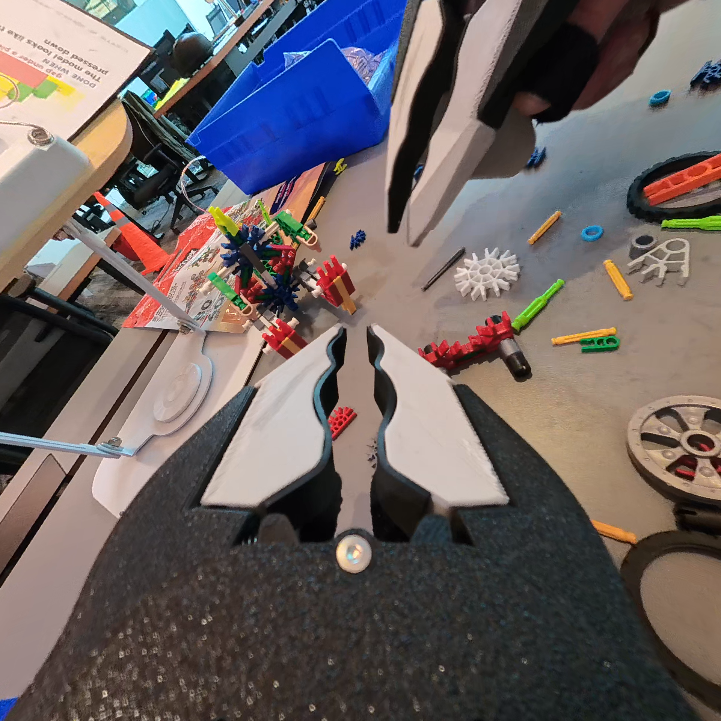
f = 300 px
Along the optical axis, what's the offset from point (238, 498) to point (112, 497)?
about 21.2 cm

Camera distance of point (464, 244)?
about 21.8 cm

distance camera point (154, 127)
about 279.2 cm

Estimate the camera's range to point (457, 212).
about 23.7 cm

How far from the camera would you say point (128, 239) is?
about 281.9 cm

Is point (275, 15) in excess of 100 cm from the lens?
yep

Between point (154, 127) and point (275, 15), how far is it?
about 165.9 cm

